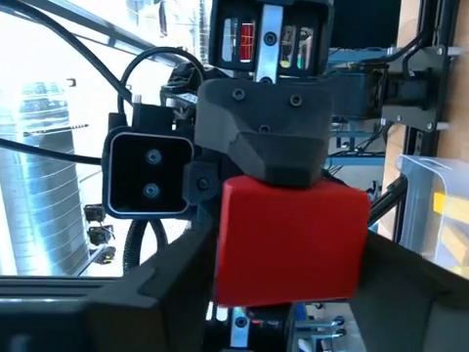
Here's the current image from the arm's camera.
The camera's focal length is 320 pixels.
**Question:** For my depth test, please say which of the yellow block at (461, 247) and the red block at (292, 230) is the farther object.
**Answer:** the yellow block

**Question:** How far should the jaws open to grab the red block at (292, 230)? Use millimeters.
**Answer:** approx. 39 millimeters

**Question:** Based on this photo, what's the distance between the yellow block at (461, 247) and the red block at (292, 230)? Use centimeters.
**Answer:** approx. 41.7 centimeters

